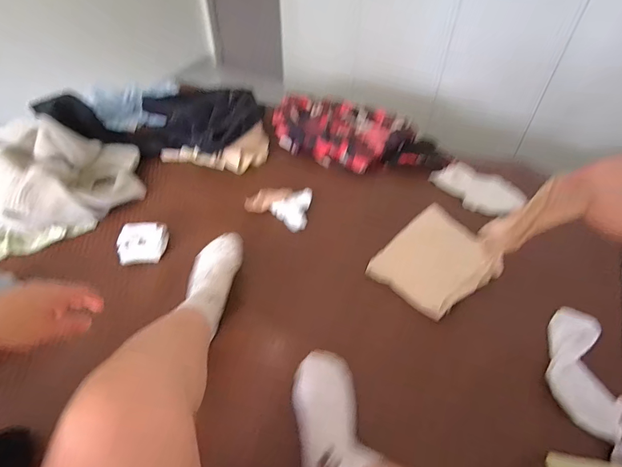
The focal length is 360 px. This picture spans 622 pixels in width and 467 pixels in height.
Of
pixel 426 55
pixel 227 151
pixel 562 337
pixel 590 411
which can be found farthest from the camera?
pixel 426 55

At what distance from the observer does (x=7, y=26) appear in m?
1.269

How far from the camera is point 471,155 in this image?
5.656 feet

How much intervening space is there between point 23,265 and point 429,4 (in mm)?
1653

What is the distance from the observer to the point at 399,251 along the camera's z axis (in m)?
0.771

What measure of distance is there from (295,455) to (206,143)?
726 millimetres

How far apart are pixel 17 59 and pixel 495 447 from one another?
1.903m

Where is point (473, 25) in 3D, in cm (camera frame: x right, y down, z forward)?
(64.1, -82.1, 143.7)

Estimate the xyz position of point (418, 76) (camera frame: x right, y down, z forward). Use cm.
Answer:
(48.7, -70.9, 164.6)

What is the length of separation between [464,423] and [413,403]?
88 mm

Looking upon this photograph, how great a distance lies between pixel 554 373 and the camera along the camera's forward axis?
580mm

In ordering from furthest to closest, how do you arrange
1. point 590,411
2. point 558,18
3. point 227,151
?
point 558,18, point 227,151, point 590,411

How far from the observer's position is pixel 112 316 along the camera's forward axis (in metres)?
0.733

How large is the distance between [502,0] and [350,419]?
5.110 feet

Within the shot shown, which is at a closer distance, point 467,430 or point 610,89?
point 467,430

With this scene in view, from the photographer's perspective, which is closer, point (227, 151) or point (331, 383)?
point (331, 383)

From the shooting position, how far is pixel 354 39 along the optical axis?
5.613ft

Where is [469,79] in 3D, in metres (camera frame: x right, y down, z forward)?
(0.680, -0.661, 1.558)

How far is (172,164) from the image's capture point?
1.005 m

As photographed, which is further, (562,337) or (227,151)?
(227,151)

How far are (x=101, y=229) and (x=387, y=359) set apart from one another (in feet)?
2.256

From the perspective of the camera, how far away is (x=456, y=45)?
150.0cm

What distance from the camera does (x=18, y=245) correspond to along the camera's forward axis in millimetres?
788
